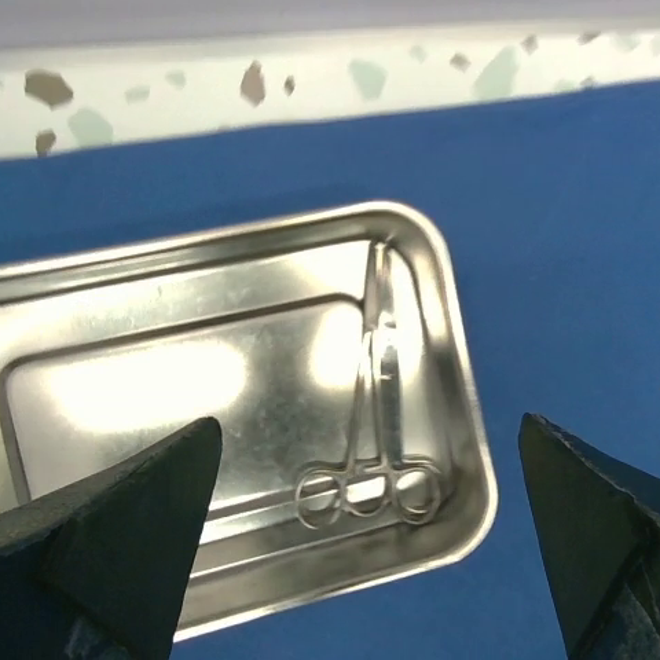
Relative to the jaws, the side-to-side position of the tray located at (x=91, y=354) is 13.6 cm left.
Moving straight along its axis, the tool tip reaches the level of the tray located at (x=91, y=354) after 7.9 cm.
The Euclidean distance from the gripper fingertips to the ringed scissors located at (x=393, y=466) is 12.8 cm.
